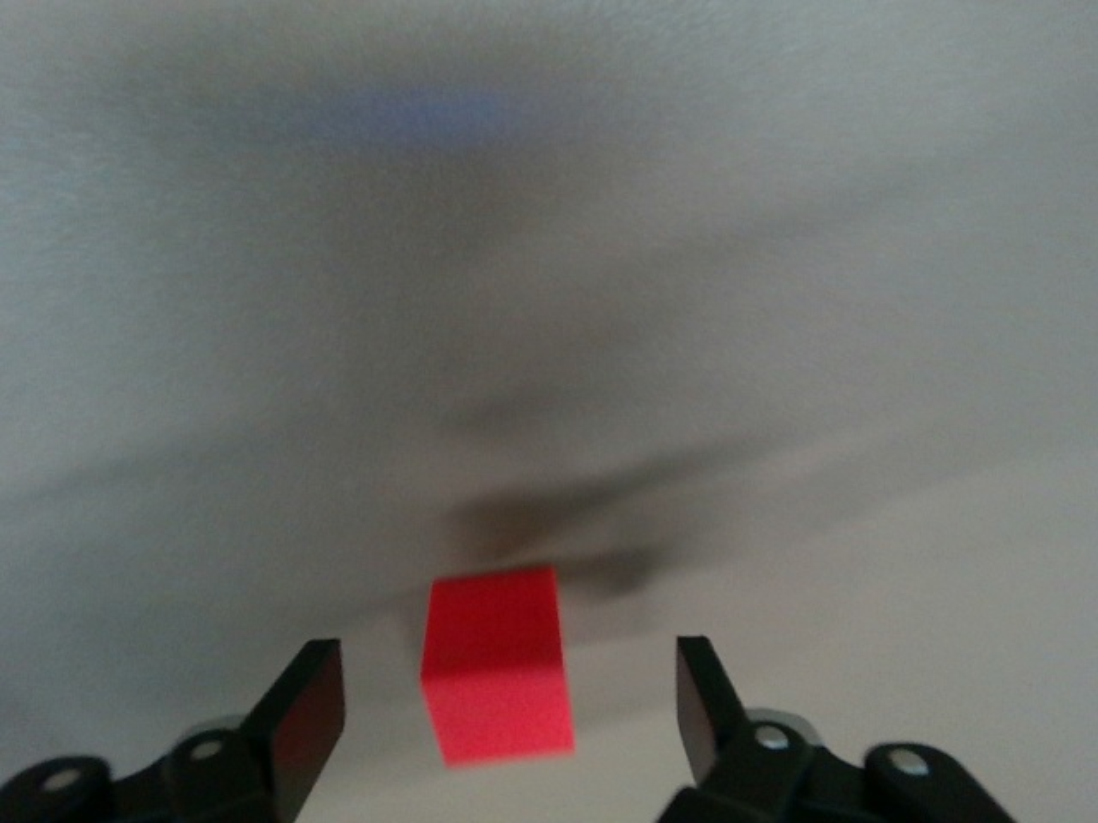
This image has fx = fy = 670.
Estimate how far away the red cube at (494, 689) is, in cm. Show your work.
Real span ≈ 4.6 cm
Edge pixels: (481, 576), (503, 758)
Span in pixels = sqrt((503 - 481)^2 + (758 - 576)^2) = 183 px
Distance from the camera = focal length * real span / span in pixels = 670 * 4.6 / 183 = 16.8 cm
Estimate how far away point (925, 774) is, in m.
0.10
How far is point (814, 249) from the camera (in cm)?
14.4
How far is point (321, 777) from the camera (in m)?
0.22
